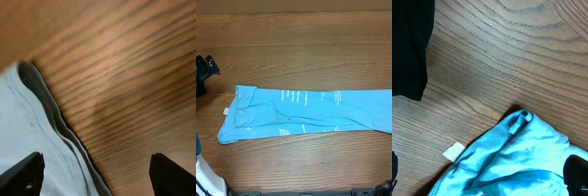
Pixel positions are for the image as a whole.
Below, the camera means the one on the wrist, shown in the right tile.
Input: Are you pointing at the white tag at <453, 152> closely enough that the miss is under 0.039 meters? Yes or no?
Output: no
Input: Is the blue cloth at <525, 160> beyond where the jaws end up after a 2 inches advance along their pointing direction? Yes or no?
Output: yes
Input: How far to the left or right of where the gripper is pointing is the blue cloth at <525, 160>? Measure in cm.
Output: right: 5.3 centimeters
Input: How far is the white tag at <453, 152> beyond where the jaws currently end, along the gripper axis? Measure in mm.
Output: around 101 millimeters
